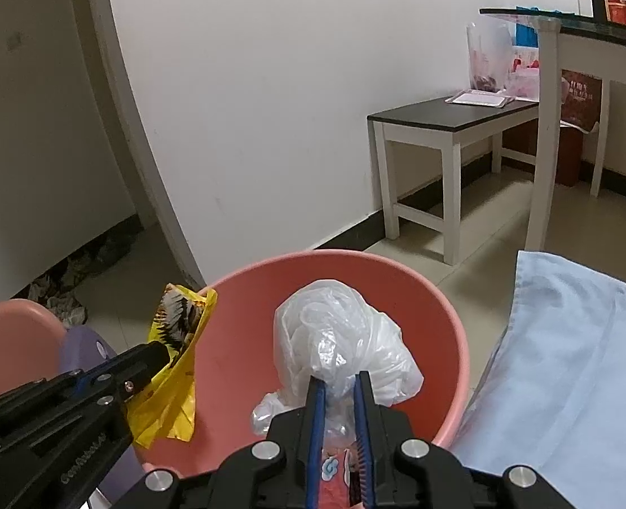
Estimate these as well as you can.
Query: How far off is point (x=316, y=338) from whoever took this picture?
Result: ~11.4 centimeters.
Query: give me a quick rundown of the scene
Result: An indoor room with white walls and a tiled floor, seen from above a large pink tub. Black gripper jaws are at a crumpled clear plastic bag over the tub, and another black arm at the left is by a yellow wrapper. Light blue fabric is on the right, with a dark-topped bench and a table behind, and some shoes by the wall on the left.
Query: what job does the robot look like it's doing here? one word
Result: Tidying
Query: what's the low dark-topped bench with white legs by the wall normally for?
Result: Sitting on
